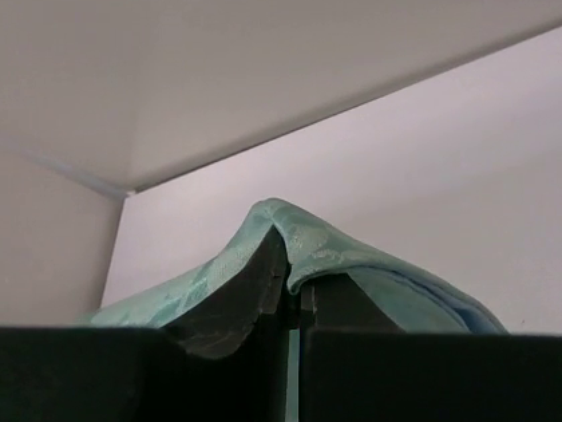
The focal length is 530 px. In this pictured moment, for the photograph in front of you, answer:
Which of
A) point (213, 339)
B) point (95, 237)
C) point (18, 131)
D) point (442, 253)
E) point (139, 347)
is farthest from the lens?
point (95, 237)

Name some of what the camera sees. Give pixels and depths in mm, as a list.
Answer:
- placemat (324, 247): 123 mm

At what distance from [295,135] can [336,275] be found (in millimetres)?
746

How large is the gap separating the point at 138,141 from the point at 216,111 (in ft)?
0.58

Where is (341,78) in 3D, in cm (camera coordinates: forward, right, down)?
(73.4, 8.7, -18.9)

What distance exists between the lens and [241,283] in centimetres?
10.2

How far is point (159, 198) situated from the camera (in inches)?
40.18

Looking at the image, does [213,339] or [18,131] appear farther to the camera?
[18,131]

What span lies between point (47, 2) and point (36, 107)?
0.25 metres

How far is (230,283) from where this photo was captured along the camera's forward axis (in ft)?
0.34

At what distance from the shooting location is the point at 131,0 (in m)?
0.61

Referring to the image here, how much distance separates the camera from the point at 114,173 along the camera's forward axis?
3.415ft

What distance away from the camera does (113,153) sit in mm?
970

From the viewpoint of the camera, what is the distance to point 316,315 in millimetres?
84

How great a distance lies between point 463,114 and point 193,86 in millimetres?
385

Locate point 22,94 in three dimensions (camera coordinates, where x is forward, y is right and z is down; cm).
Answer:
(80.3, -38.7, -17.6)

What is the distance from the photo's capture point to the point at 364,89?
0.75 metres

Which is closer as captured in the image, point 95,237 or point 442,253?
point 442,253
